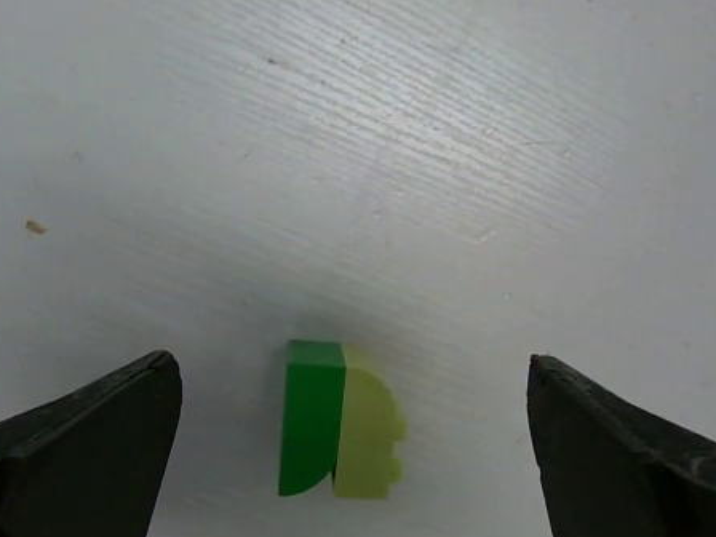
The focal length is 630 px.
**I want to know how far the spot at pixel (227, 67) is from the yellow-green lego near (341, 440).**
About 0.134 m apart.

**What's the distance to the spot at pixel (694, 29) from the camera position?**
0.234 m or so.

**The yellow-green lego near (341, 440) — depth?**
It's about 0.209 m away.

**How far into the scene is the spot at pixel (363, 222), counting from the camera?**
I'd estimate 0.233 m.

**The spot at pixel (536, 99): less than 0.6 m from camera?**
Yes

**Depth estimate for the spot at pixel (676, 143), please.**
It's roughly 0.239 m from the lens.

